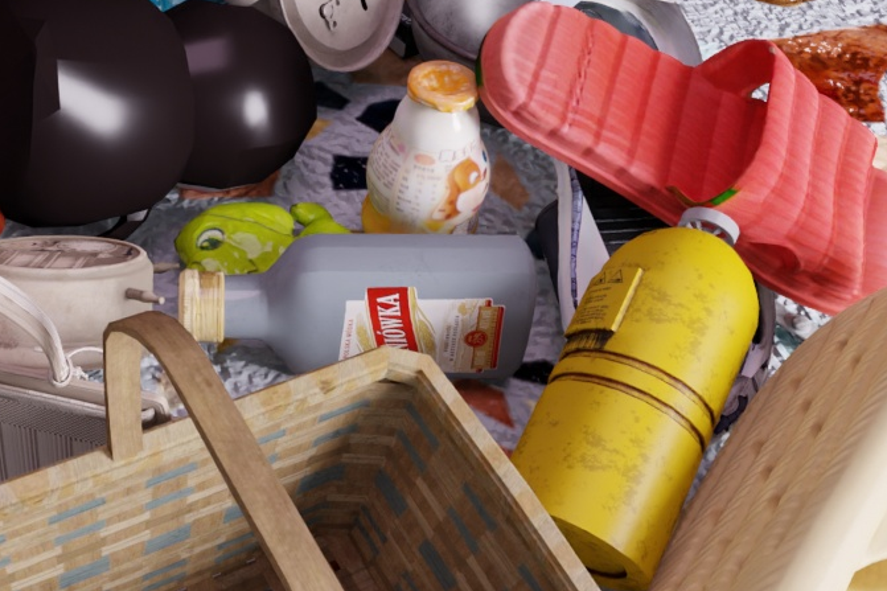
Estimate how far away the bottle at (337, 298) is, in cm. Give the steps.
Edges: (178, 307), (534, 307)
Actual span ≈ 16.7 cm
Span in the image = 534 − 178 = 356 px
Focal length ≈ 1210 px
Distance from the camera = focal length × actual span / span in the image = 1210 × 16.7 / 356 = 56.8 cm
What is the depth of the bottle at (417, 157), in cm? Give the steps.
Edges: (425, 61), (425, 233)
Actual span ≈ 8.8 cm
Span in the image = 233 − 61 = 172 px
Distance from the camera = focal length × actual span / span in the image = 1210 × 8.8 / 172 = 61.9 cm
